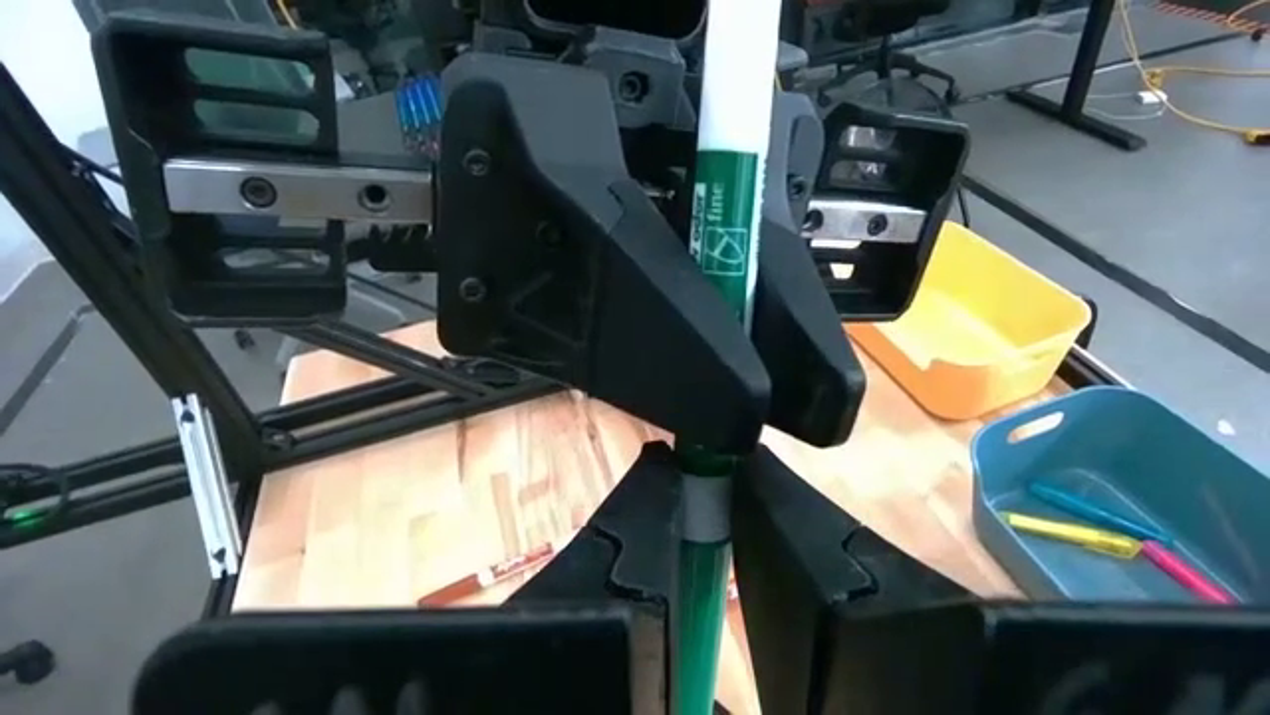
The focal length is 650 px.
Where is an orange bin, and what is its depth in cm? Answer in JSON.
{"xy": [1003, 320], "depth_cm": 60.8}
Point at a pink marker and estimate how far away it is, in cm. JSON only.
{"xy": [1161, 557], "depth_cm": 42.6}
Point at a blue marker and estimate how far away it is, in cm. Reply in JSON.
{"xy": [1052, 495], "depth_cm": 47.1}
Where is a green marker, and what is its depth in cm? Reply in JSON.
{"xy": [735, 245], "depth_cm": 9.5}
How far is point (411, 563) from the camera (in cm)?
51.4
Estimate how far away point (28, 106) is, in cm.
40.9
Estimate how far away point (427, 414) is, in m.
0.631
